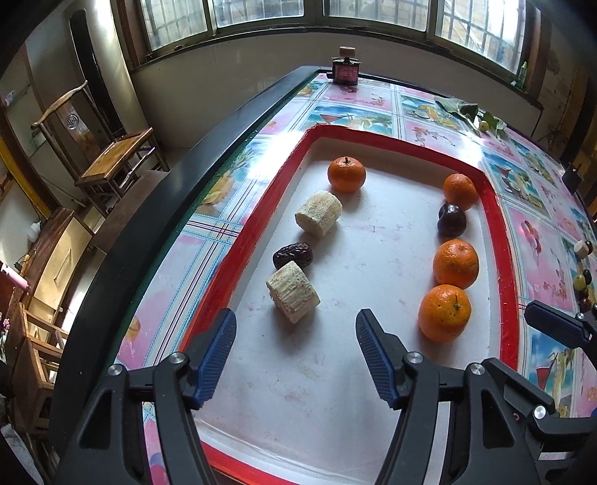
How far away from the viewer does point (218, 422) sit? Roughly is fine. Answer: About 11 cm.
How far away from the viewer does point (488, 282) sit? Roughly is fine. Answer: About 15 cm.
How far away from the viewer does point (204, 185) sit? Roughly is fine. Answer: About 23 cm.
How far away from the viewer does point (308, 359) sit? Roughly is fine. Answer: About 13 cm.
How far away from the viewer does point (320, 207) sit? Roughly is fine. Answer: About 16 cm.
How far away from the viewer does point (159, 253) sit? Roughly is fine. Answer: About 18 cm.
